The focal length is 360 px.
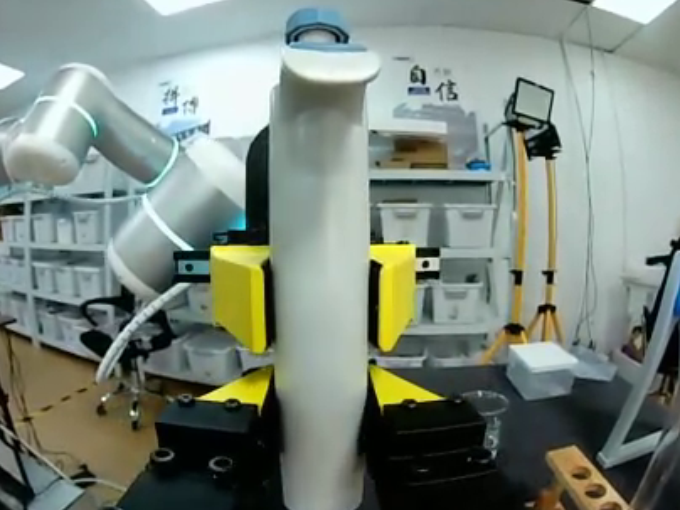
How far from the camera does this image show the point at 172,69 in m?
2.519

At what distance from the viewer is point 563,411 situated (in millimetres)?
463

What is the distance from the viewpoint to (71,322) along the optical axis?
2195mm

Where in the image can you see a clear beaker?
[488, 421]

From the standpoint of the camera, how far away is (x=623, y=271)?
7.102ft

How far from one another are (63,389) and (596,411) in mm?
2675

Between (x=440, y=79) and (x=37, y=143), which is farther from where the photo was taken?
(x=440, y=79)

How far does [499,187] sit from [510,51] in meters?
1.199

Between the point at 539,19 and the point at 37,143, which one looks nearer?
the point at 37,143

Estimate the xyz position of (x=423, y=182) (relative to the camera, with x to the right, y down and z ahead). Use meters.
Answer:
(0.541, -0.464, 2.224)

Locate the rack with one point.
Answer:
(595, 502)

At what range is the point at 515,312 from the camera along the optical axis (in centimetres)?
170.6

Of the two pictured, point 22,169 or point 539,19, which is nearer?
point 22,169

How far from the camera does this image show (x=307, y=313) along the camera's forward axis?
7.8cm

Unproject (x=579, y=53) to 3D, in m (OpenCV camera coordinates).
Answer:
(2.038, -1.644, 2.104)

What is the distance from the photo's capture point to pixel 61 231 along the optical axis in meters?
2.200

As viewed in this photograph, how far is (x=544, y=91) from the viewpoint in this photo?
59.66 inches

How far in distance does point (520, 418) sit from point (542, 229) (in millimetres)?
2107

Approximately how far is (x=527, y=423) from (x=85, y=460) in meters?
1.752
